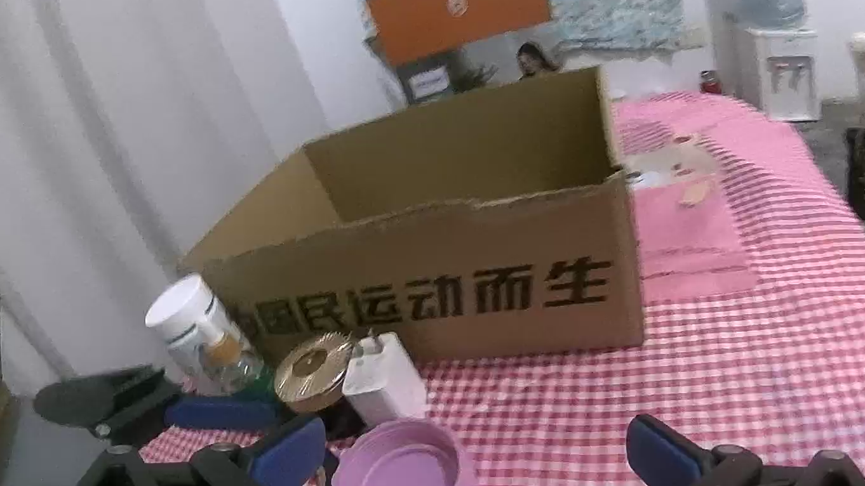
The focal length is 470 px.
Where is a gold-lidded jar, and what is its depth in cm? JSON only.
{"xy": [312, 374], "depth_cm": 26.5}
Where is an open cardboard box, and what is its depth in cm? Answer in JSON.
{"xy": [467, 275], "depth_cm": 24.5}
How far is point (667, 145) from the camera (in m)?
0.42
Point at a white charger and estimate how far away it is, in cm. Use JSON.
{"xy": [385, 386], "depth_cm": 23.4}
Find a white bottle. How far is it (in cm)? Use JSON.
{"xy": [181, 320], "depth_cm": 25.5}
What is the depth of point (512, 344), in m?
0.28
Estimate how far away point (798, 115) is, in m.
1.33
